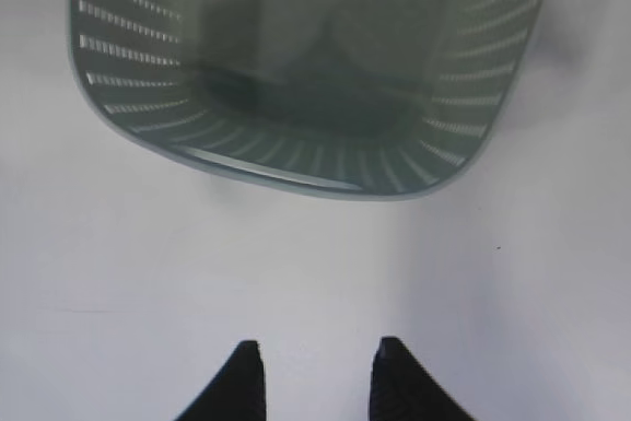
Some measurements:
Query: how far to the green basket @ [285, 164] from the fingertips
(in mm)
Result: 111 millimetres
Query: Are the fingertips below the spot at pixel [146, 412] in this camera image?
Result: no
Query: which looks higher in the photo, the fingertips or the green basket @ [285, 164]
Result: the green basket @ [285, 164]
